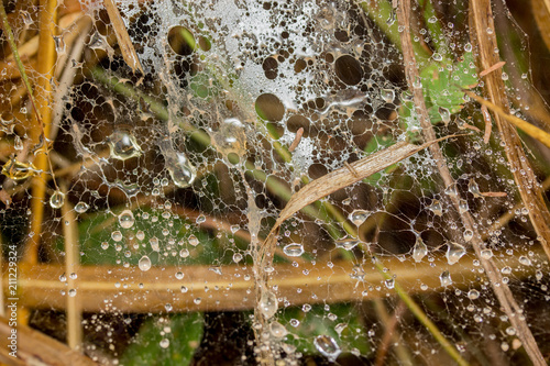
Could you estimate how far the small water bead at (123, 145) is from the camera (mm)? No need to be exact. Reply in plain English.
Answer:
The small water bead at (123, 145) sits about 62 millimetres away.
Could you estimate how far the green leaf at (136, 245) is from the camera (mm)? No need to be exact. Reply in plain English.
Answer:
The green leaf at (136, 245) sits about 60 millimetres away.
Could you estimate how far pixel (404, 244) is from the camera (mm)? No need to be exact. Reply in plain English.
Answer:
Pixel (404, 244) sits about 60 millimetres away.
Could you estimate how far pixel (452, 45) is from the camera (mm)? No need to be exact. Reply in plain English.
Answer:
Pixel (452, 45) sits about 61 millimetres away.
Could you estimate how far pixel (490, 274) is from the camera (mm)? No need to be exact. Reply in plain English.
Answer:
Pixel (490, 274) sits about 58 millimetres away.
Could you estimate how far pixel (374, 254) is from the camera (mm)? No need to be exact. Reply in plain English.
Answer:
Pixel (374, 254) sits about 61 millimetres away.
